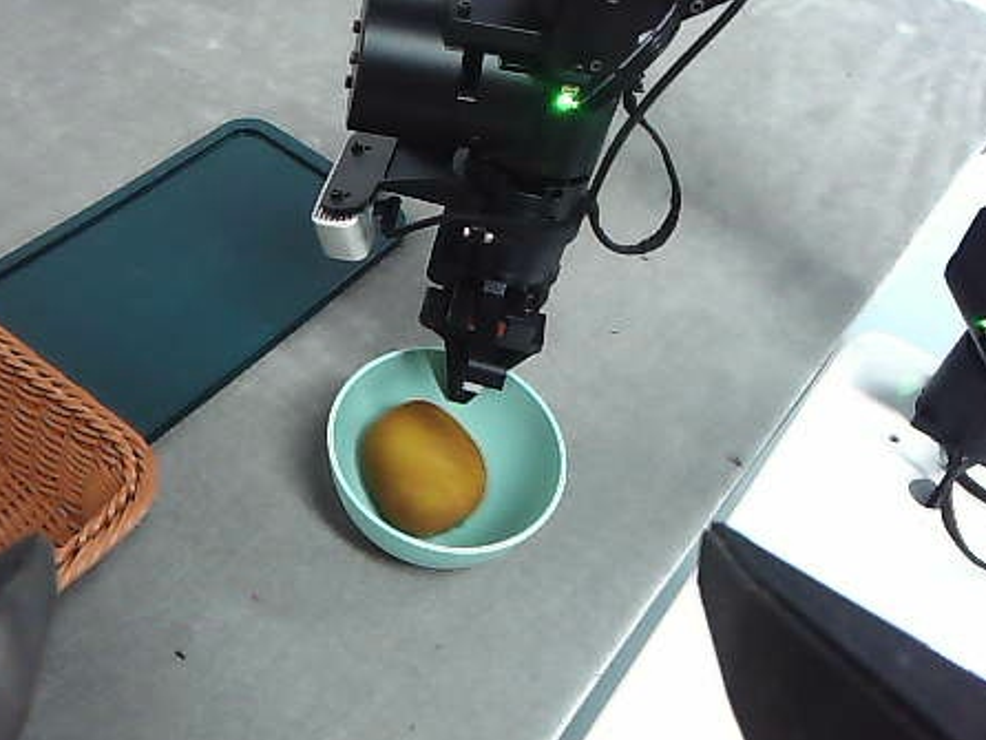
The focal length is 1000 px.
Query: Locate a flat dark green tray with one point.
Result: (169,261)
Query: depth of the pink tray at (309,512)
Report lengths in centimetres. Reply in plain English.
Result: I can't answer that: there isn't a pink tray in the photo.
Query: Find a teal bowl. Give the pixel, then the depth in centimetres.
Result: (525,495), 50.9 centimetres
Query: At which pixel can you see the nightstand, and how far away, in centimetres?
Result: I'd need a view that shows the nightstand, and this one doesn't.
